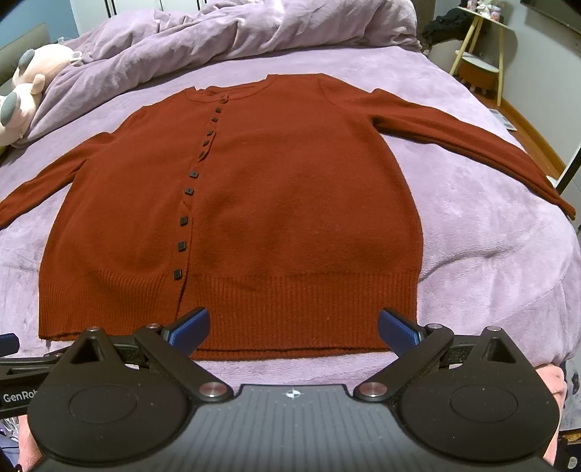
> How far is the bed near (490, 232) located from point (493, 170)? Give it in cm.
That's roughly 12.3 cm.
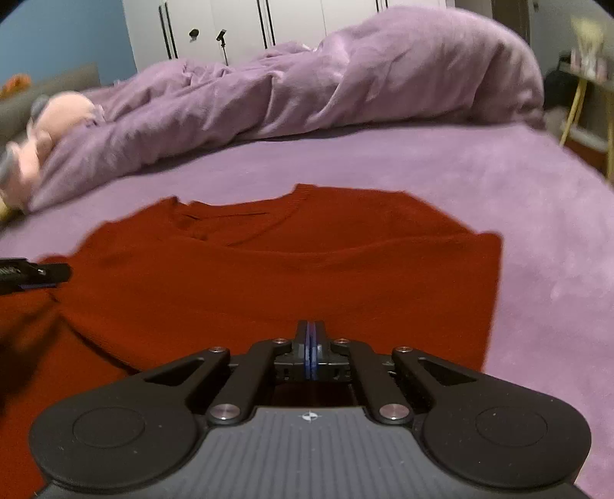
> How far is point (515, 182) located from point (187, 106)? Give it in cm.
That's roughly 53.5 cm.
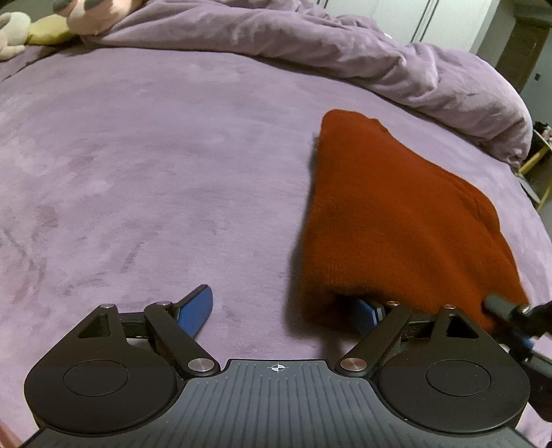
> How far is the purple bed near (155, 165) located from the crumpled purple duvet near (345, 59)? Give it in cm.
That's roughly 49.7 cm.
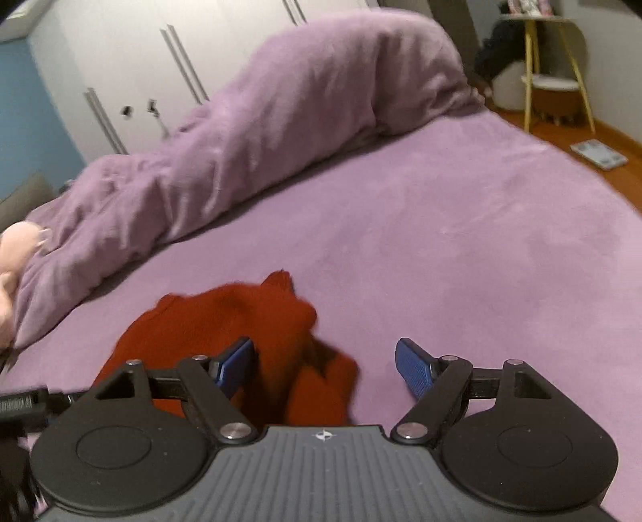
> How far is the crumpled lilac duvet near (281, 133) located from point (398, 91)? Give it in cm.
That's roughly 18.9 cm.
